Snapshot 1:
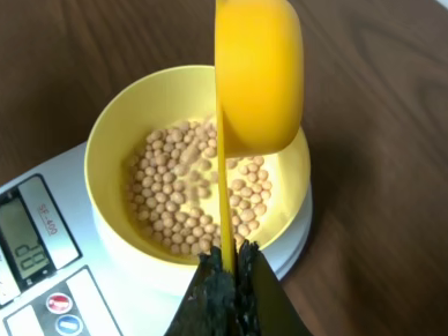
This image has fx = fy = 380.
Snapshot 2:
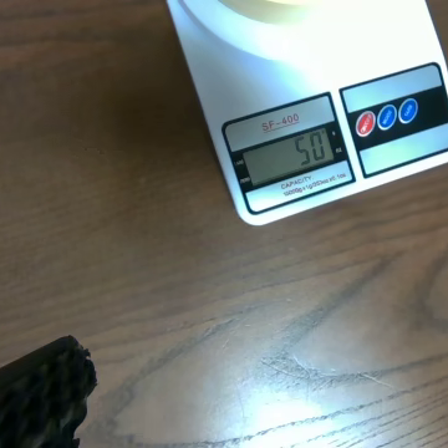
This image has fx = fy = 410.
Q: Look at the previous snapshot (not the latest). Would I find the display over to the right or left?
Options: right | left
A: left
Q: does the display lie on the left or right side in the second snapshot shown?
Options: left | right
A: right
